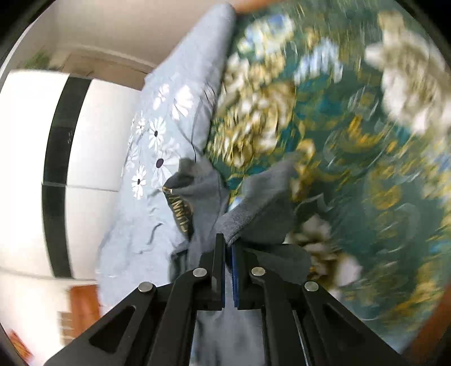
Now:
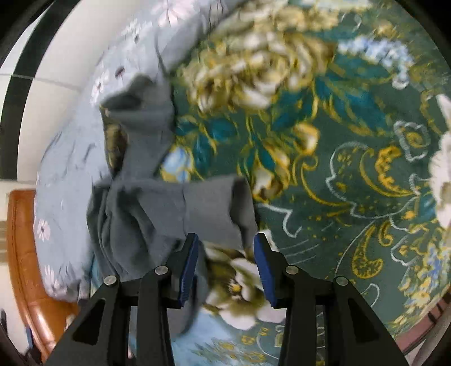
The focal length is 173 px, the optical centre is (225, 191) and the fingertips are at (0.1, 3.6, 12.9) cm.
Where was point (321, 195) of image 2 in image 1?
[333, 173]
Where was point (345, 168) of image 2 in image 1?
[337, 149]
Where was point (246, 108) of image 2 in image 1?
[265, 152]
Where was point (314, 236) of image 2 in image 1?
[342, 201]
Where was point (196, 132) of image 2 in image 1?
[242, 181]
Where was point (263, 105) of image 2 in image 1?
[274, 145]
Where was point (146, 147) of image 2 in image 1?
[210, 208]
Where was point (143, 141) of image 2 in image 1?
[206, 203]
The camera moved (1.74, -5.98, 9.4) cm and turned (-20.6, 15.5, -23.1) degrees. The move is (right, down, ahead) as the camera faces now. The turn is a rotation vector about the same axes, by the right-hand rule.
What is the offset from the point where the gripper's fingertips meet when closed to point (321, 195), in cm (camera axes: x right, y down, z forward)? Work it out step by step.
Same point in image 1: (333, 173)
Lens distortion: too large to triangulate
Depth by eye ≈ 15.2 cm
Right of the camera ≈ 9.5 cm
Down from the camera ≈ 0.4 cm
Offset = (right, down, depth) - fingertips = (9.5, 0.4, 15.2) - (0.1, 3.6, 12.9) = (9.4, -3.2, 2.3) cm
Is that point where the fingertips would close? no
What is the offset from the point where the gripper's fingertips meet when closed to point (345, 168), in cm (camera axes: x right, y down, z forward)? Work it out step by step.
Same point in image 1: (337, 149)
Lens distortion: too large to triangulate
Depth by eye ≈ 13.8 cm
Right of the camera ≈ 11.7 cm
Down from the camera ≈ -2.3 cm
Offset = (right, down, depth) - fingertips = (11.7, -2.3, 13.8) - (0.1, 3.6, 12.9) = (11.6, -5.9, 0.9) cm
Is that point where the fingertips would close? no
